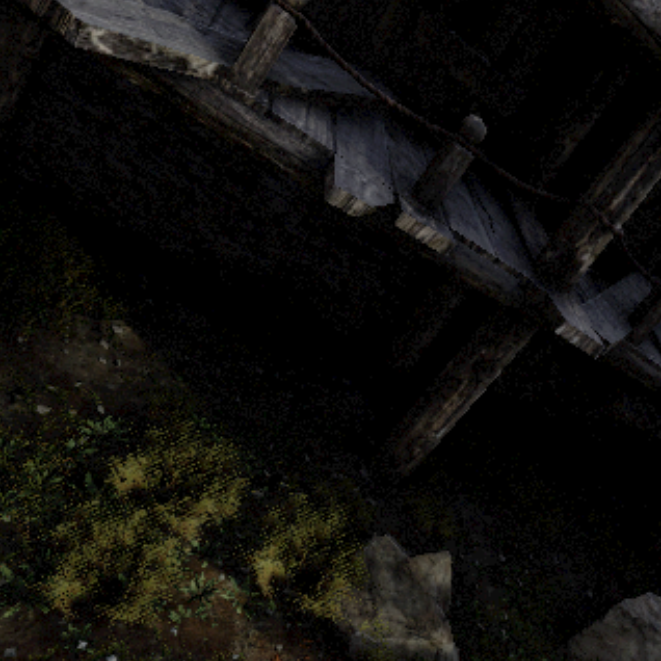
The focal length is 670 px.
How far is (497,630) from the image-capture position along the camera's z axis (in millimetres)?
5695

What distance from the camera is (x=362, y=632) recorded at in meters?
4.79

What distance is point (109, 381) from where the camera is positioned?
624cm

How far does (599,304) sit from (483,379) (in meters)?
1.36

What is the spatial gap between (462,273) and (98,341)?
131 inches

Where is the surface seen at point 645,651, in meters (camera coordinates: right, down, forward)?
(3.11, 3.20, 5.84)

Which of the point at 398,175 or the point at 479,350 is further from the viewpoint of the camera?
the point at 479,350

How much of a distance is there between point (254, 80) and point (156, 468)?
3.01m

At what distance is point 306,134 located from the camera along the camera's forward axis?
499 centimetres

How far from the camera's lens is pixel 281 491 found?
5980mm

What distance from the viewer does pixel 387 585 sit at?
17.1 ft

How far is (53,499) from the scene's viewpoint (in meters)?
4.98

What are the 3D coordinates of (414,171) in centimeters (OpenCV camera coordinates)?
(79, -136, 599)

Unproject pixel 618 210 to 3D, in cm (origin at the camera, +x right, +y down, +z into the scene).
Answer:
(247, -101, 546)

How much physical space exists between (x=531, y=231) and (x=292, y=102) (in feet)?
9.02

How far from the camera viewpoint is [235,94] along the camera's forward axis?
15.9 feet

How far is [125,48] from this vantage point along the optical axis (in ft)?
14.0

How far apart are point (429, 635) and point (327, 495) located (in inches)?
62.5

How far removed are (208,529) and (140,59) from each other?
3246mm
